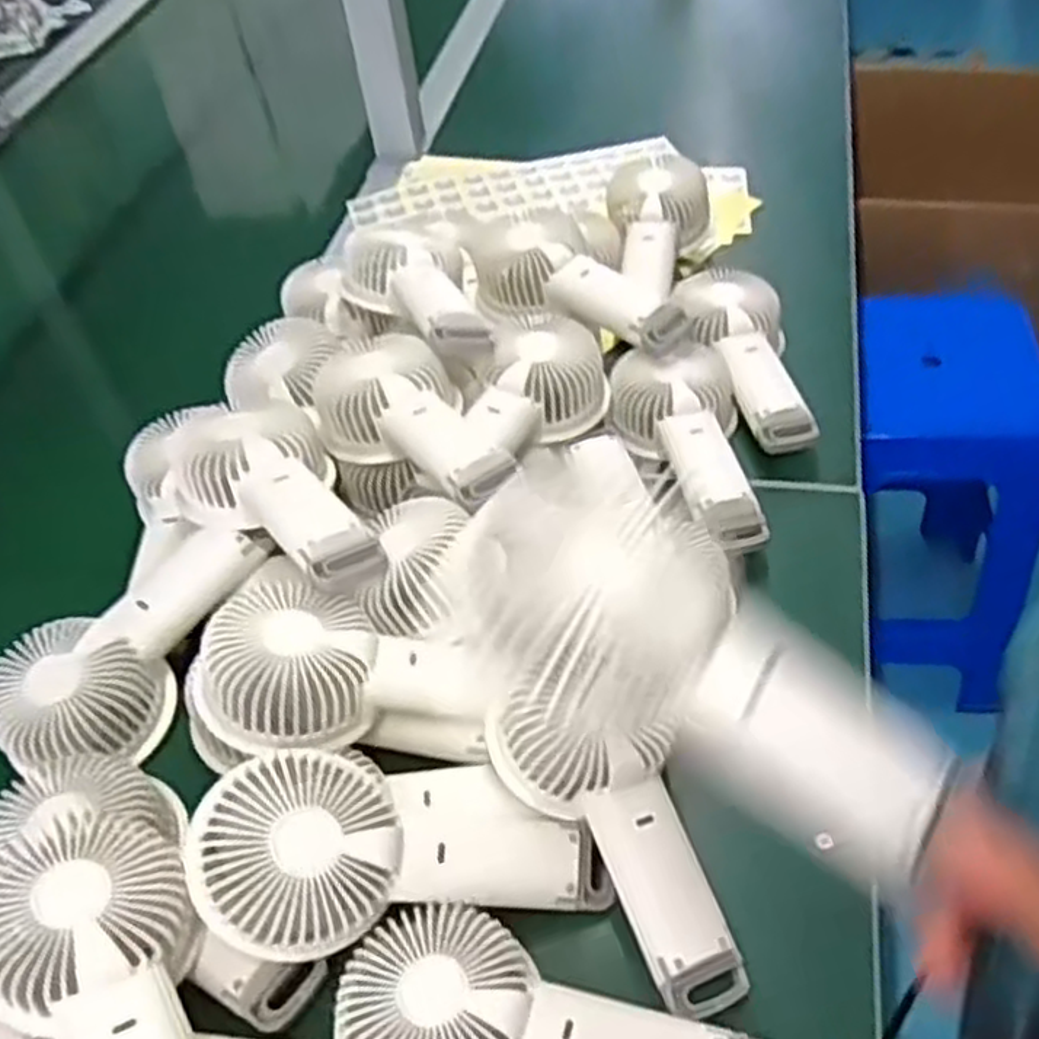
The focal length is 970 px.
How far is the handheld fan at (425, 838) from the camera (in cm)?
43.4
